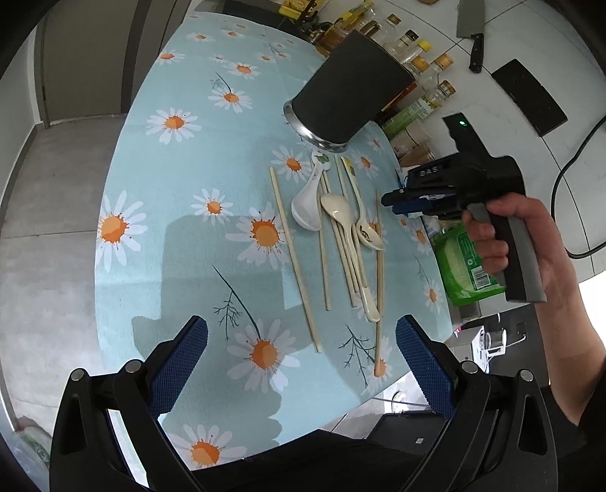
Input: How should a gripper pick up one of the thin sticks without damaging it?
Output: Grip it gently near the middle and lift it slowly so that it doesn't bend or snap.
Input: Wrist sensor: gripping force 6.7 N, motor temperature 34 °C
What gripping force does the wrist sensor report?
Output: The wrist sensor reports a gripping force of 6.7 N.
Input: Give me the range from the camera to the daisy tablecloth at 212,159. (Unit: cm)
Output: 20.8 cm
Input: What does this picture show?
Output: Spoons and thin sticks lie beside a dark container on a light blue floral tablecloth, while a hand holds a dark device nearby.
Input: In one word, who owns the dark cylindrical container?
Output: Unknown
